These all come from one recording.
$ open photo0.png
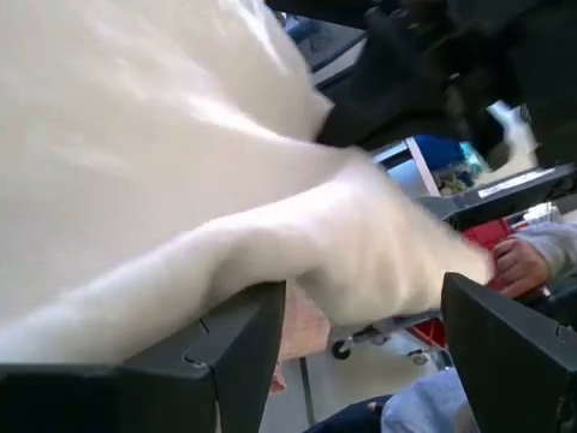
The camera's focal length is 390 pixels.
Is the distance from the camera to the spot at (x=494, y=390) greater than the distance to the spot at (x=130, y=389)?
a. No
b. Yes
b
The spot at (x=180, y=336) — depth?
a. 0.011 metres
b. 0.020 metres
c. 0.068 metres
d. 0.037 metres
c
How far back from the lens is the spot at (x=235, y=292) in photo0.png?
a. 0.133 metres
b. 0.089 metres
b
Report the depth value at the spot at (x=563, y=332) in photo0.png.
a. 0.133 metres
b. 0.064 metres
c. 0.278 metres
b
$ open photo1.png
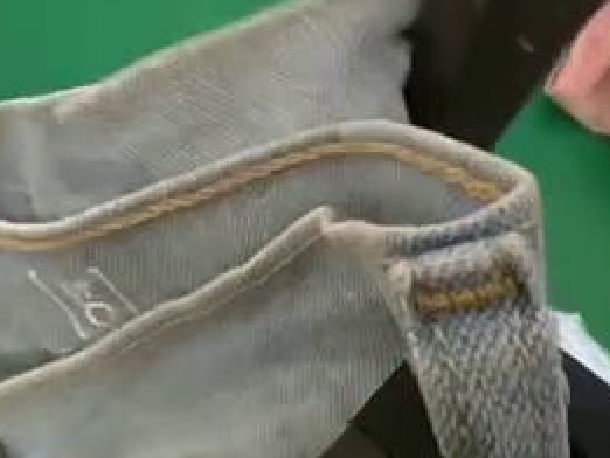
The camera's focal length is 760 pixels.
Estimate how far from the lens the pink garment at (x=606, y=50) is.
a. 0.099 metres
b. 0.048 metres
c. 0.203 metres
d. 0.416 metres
d
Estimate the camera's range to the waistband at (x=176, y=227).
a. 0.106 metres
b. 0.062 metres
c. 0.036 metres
a
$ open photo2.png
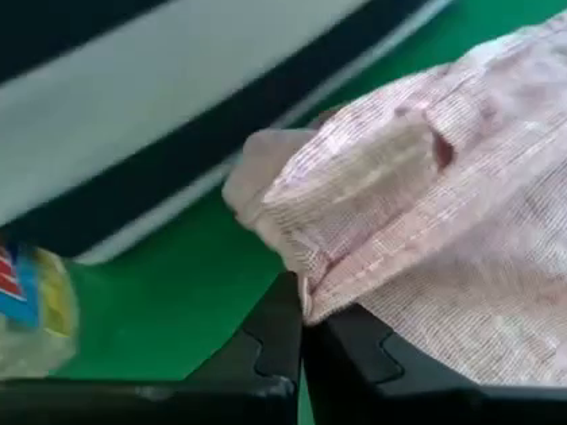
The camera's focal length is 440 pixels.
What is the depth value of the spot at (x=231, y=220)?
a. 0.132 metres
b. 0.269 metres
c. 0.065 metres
b
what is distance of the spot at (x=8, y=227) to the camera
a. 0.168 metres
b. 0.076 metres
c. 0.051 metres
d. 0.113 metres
a
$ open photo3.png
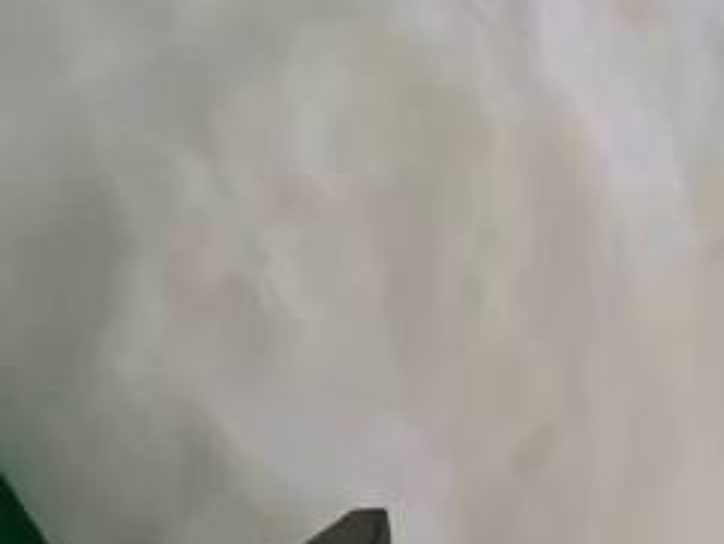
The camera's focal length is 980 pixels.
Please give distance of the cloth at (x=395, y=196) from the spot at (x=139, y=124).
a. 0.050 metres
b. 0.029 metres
a
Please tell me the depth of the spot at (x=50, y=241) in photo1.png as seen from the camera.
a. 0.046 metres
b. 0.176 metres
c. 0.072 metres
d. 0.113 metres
d
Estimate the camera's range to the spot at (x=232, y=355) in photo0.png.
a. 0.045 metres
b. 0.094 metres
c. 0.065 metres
c
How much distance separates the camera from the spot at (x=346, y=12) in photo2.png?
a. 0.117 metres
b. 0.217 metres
b
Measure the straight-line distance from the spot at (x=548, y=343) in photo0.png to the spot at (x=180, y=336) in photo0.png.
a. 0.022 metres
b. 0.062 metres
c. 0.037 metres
b
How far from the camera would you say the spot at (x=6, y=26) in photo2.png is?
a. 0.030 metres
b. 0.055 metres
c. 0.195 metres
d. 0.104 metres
d
